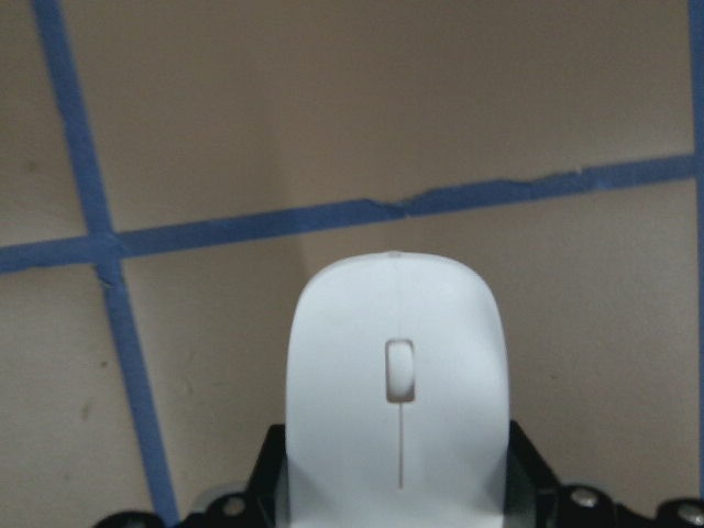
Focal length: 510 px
The camera sees pixel <205, 387> at a depth of 22 cm.
The camera sees pixel <94, 39> at a depth of 19 cm.
The camera sees pixel <229, 300> at a depth of 21 cm.
The camera sees pixel <414, 359> at a depth of 14 cm.
